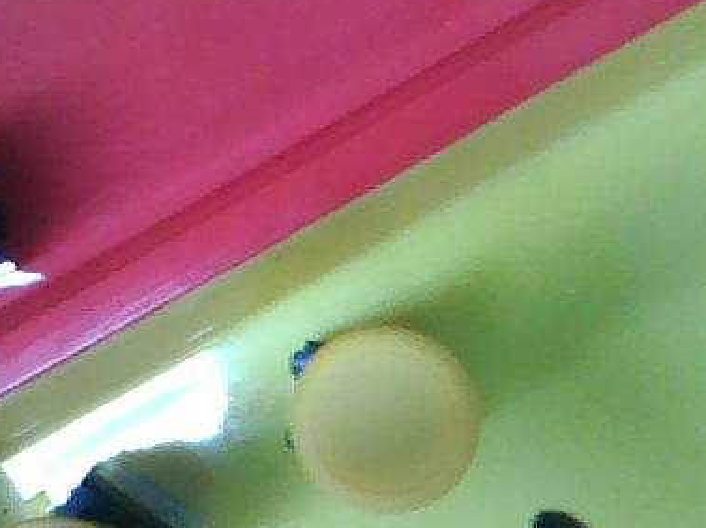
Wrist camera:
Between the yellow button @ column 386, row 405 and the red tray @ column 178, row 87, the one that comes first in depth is the yellow button.
